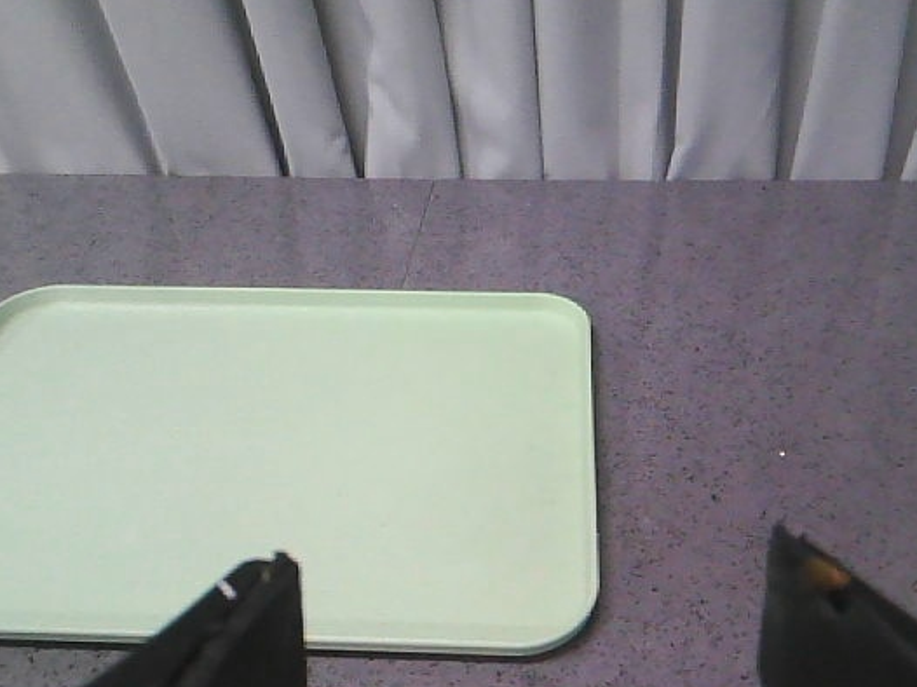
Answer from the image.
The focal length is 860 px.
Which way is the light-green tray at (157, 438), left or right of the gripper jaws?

left

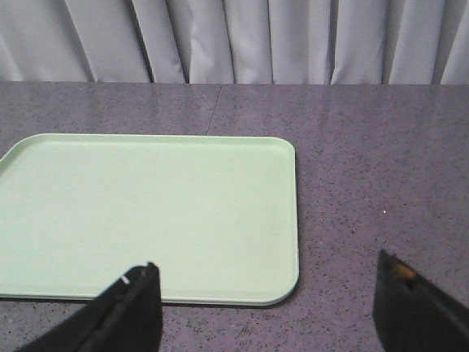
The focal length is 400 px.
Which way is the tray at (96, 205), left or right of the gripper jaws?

left

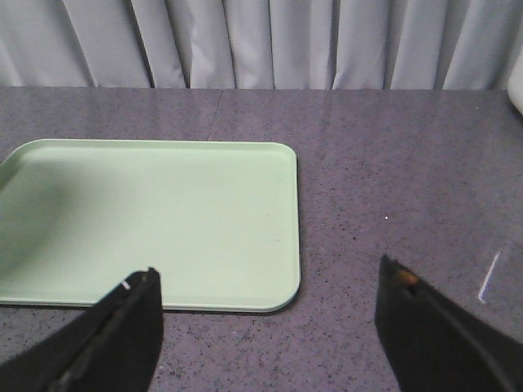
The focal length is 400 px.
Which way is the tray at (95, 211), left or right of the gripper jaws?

left

